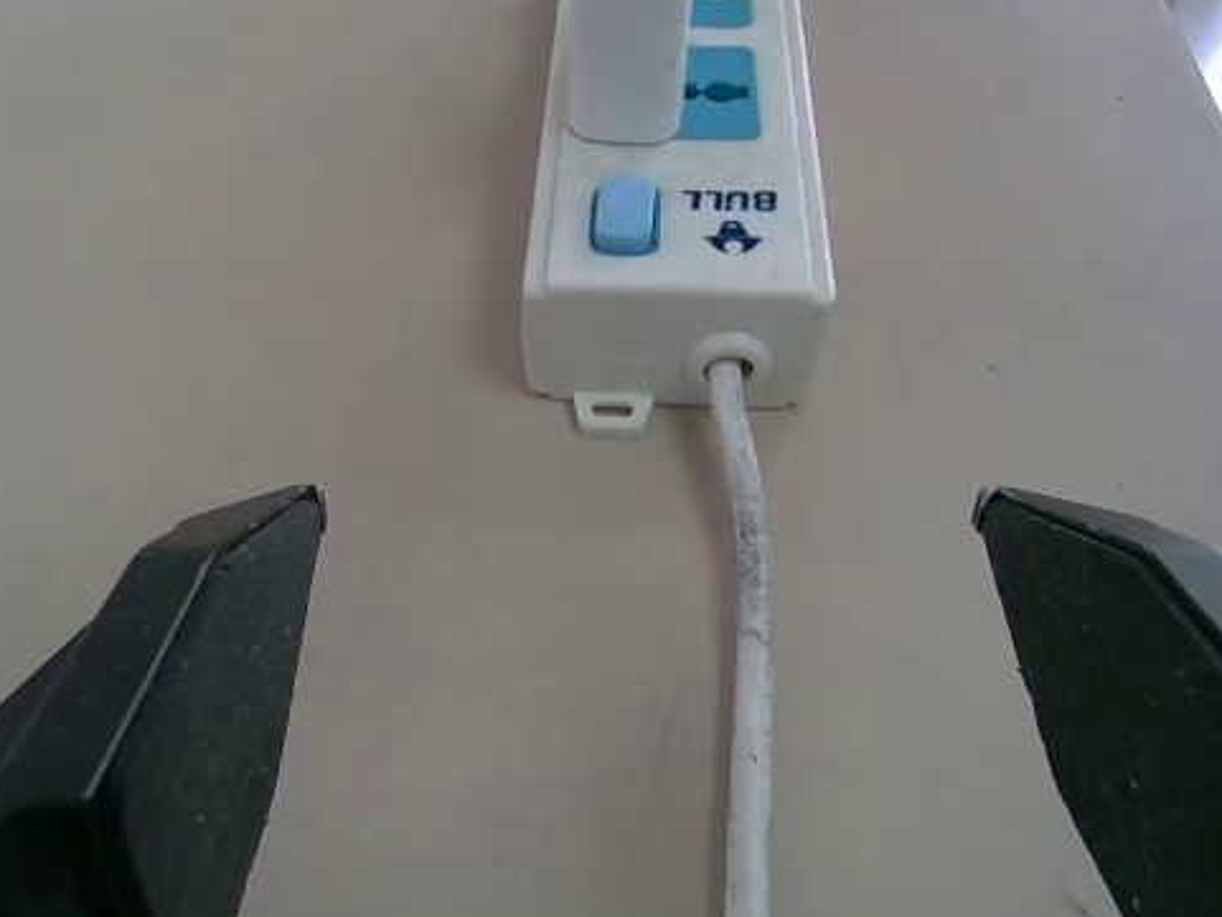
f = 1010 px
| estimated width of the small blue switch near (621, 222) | 13 millimetres |
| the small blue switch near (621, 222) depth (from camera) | 184 millimetres |
